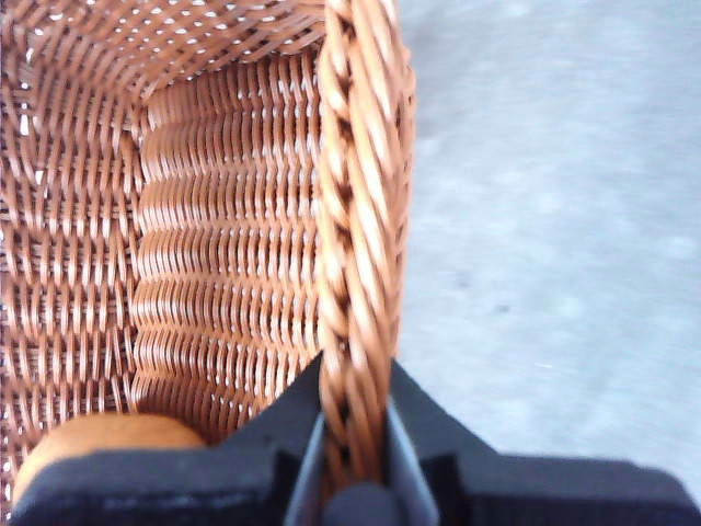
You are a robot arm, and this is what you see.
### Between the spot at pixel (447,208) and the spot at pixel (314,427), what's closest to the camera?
the spot at pixel (314,427)

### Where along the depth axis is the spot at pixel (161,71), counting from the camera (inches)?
9 in

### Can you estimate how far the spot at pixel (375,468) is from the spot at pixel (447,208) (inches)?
8 in

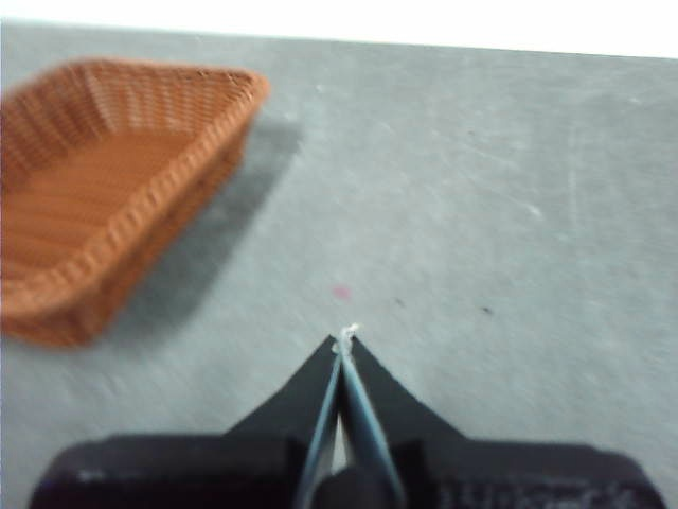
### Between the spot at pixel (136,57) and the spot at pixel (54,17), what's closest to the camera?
the spot at pixel (136,57)

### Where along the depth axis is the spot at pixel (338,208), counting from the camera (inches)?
14 in

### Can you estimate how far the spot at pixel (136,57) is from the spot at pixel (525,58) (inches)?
20 in

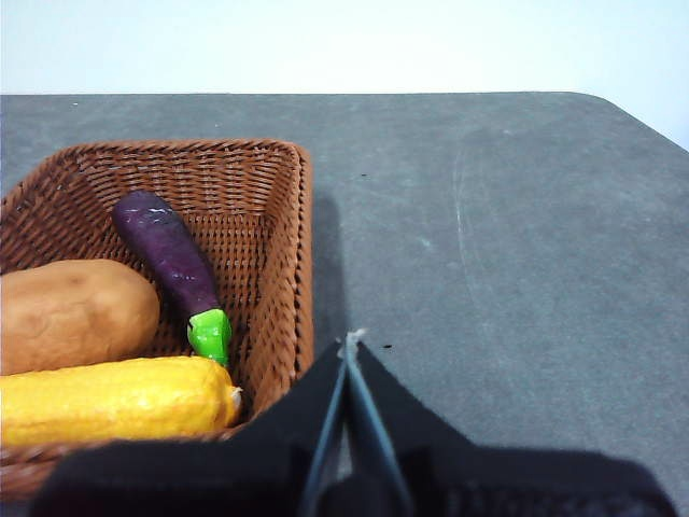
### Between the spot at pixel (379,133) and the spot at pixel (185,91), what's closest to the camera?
the spot at pixel (379,133)

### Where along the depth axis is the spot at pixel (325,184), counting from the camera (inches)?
18 in

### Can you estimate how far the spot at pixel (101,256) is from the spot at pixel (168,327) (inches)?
4 in

